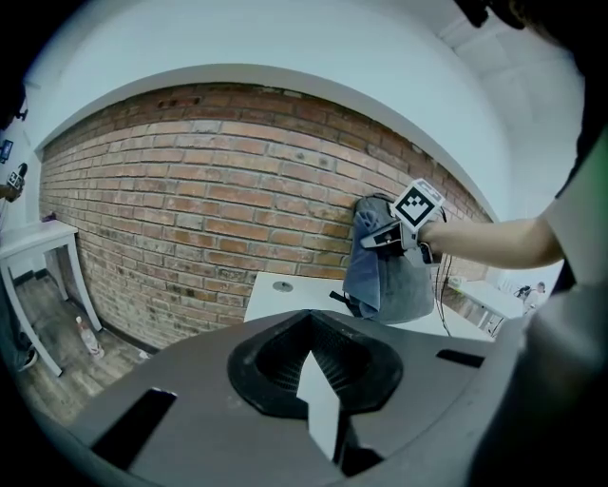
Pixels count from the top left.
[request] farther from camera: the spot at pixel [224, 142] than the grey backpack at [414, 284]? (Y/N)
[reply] Y
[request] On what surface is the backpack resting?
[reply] The backpack is resting on a white table.
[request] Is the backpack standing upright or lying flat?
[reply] The backpack is standing upright.
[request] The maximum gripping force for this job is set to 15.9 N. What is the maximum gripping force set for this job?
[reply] 15.9 N
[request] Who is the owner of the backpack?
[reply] The photo does not show who owns the backpack, so this cannot be determined.
